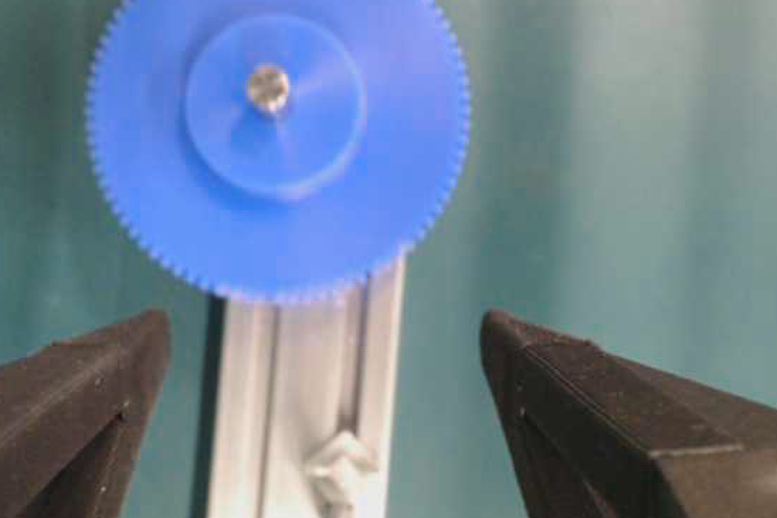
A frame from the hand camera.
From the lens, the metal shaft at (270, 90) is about 27.0 cm away.
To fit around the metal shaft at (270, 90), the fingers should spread 1.4 cm.
